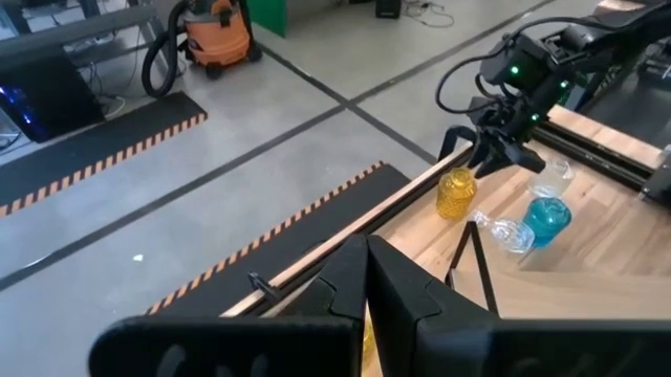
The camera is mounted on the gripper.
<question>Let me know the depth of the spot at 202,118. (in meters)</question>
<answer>Somewhere near 2.423m.</answer>
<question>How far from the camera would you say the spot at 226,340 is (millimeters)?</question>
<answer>Estimated at 34mm.</answer>
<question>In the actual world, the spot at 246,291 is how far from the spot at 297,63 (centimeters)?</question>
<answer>Close to 210.3cm.</answer>
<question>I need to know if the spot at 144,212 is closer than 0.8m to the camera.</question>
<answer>No.</answer>
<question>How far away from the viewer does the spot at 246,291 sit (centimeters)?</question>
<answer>That's 151.6cm.</answer>
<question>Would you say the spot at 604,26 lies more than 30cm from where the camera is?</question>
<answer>Yes.</answer>
